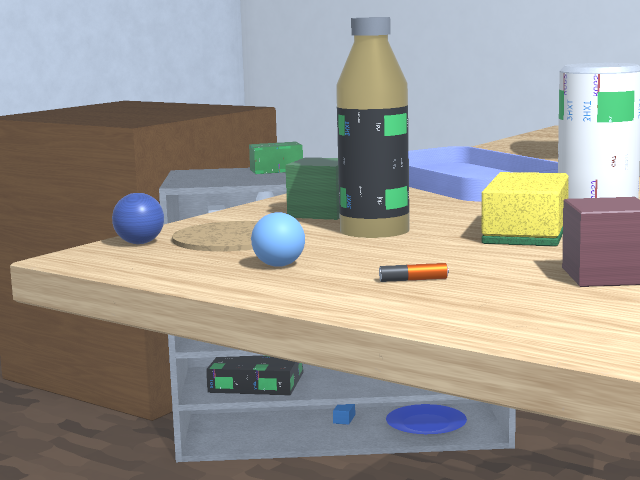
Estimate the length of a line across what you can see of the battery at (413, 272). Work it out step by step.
True size ≈ 4.5 cm
Endpoints: (379, 274), (448, 270)
Size in pixels = √((448 − 379)² + (274 − 270)²) = 69 px
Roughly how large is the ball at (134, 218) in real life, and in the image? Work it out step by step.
True size ≈ 3.8 cm
Endpoints: (112, 218), (163, 218)
Size in pixels = 163 − 112 = 51 px
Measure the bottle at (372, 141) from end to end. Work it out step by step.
True size ≈ 16.7 cm
Endpoints: (370, 17), (374, 237)
Size in pixels = √((374 − 370)² + (237 − 17)²) = 220 px
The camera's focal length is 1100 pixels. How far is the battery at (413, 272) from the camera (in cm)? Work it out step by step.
Depth = focal length × true size ÷ size in pixels = 1100 × 4.5 ÷ 69 = 71.7 cm
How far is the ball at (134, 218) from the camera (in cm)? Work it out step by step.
Depth = focal length × true size ÷ size in pixels = 1100 × 3.8 ÷ 51 = 82.0 cm
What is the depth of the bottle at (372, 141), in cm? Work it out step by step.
Depth = focal length × true size ÷ size in pixels = 1100 × 16.7 ÷ 220 = 83.5 cm
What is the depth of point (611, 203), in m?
0.709
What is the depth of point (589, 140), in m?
0.887
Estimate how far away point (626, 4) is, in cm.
327.4
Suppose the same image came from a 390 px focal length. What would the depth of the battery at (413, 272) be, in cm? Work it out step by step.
Depth = focal length × true size ÷ size in pixels = 390 × 4.5 ÷ 69 = 25.4 cm
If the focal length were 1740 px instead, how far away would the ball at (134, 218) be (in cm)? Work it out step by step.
Depth = focal length × true size ÷ size in pixels = 1740 × 3.8 ÷ 51 = 129.6 cm
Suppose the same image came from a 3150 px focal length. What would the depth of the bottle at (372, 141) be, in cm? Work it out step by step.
Depth = focal length × true size ÷ size in pixels = 3150 × 16.7 ÷ 220 = 239.1 cm
